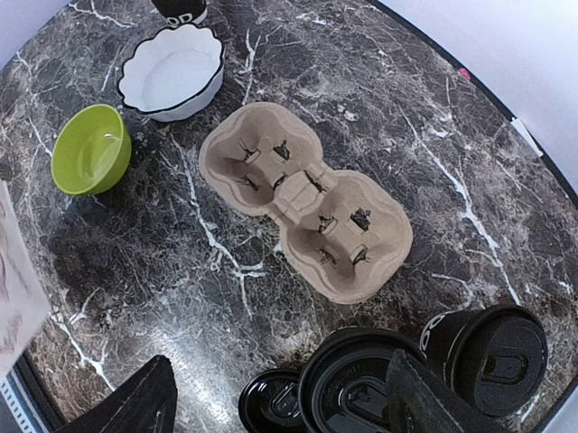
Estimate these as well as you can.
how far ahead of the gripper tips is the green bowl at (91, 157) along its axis 27.8 cm
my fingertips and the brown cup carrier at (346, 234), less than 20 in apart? yes
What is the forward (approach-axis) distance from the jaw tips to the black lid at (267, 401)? 10.3 cm
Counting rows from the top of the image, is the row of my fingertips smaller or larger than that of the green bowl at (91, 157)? larger
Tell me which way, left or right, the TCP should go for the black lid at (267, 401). left
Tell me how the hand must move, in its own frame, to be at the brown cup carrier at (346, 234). 6.4 cm to the right, then 5.8 cm down, then 20.4 cm forward
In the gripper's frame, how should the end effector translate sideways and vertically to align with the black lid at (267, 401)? 1.4 cm to the left, then 19.5 cm down
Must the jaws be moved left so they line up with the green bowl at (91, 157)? yes
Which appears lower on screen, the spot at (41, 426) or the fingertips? the spot at (41, 426)
